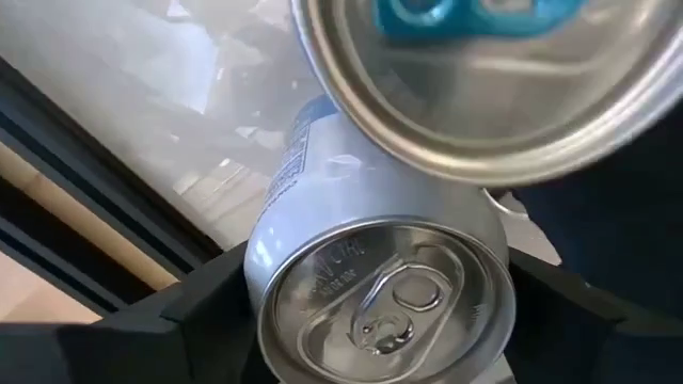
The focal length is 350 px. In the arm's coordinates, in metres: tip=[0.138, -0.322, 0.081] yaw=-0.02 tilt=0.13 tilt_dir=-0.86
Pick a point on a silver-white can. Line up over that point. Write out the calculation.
Silver-white can: pixel (380, 280)
Where the gripper would land: (376, 255)
Offset right in the image ≈ -0.006 m
Offset up in the image ≈ 0.020 m (as if seen from straight overhead; perspective puts the point's pixel below the landing spot)
Image right, in the arm's axes = (cos(yaw), sin(yaw)) = (cos(-0.02), sin(-0.02)) = (1.000, -0.020)
Image up, in the arm's axes = (-sin(yaw), cos(yaw)) = (0.020, 1.000)
Move = offset right × image right + offset up × image up = -0.006 × (1.000, -0.020) + 0.020 × (0.020, 1.000) = (-0.006, 0.020) m
Goal = tip + move = (0.138, -0.322) + (-0.006, 0.020) = (0.132, -0.302) m
Distance to move = √((-0.006)² + 0.020²) = 0.021 m
Lined up before moving (within 0.02 m)? 0.021 ≥ 0.02, so no
